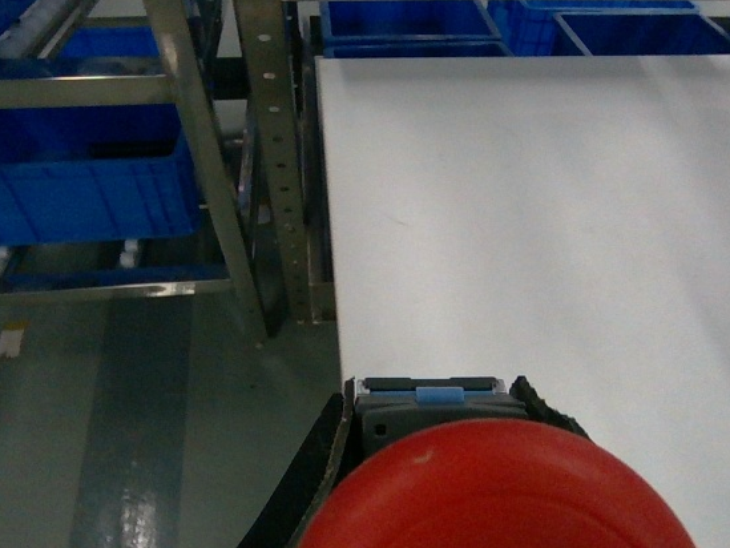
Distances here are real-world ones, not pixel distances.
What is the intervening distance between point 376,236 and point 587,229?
0.549 ft

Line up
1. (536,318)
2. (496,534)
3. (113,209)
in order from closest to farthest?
1. (496,534)
2. (536,318)
3. (113,209)

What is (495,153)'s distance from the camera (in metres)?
0.466

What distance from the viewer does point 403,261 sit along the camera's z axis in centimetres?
40.0

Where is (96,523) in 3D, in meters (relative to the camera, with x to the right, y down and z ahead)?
(-0.489, 0.456, 0.976)

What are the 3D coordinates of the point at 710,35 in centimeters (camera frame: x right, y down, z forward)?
(74.8, -51.8, 115.5)

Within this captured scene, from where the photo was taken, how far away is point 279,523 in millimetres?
73

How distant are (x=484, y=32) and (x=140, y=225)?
791 millimetres

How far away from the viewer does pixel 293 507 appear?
75mm

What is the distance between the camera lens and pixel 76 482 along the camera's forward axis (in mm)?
1018

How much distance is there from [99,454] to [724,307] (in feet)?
3.536

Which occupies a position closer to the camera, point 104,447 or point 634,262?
point 634,262

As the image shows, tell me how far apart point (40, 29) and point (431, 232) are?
0.589 m

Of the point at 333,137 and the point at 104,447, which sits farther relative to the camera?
the point at 104,447

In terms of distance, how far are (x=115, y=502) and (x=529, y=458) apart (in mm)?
1126

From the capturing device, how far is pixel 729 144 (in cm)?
48.5

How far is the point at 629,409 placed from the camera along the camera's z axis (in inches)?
13.38

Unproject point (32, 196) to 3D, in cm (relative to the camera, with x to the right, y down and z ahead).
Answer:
(-55.2, -12.9, 91.5)

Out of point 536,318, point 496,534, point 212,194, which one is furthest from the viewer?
point 212,194

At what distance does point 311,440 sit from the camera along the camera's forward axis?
3.23 inches

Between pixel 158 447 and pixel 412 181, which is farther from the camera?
pixel 158 447

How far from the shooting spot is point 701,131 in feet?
1.618

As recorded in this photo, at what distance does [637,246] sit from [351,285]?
227 mm
